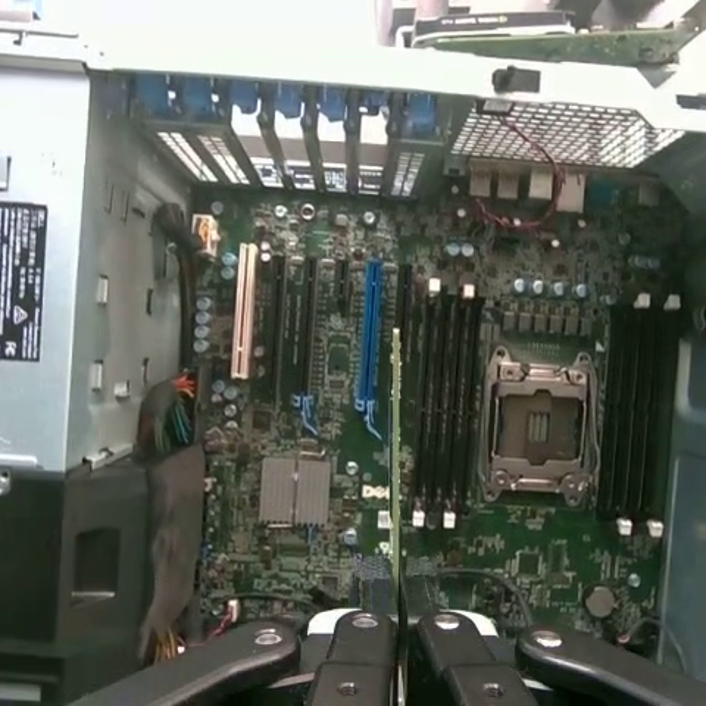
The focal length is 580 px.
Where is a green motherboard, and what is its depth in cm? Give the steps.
Pixel: (347, 271)
Edge pixels: (439, 200), (439, 565)
Apparent size = 565 - 200 = 365 px
Physical size ≈ 24.1 cm
Distance = focal length · physical size / apparent size = 580 · 24.1 / 365 = 38.3 cm
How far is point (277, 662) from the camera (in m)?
0.093
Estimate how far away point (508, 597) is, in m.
0.379
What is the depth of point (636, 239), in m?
0.382
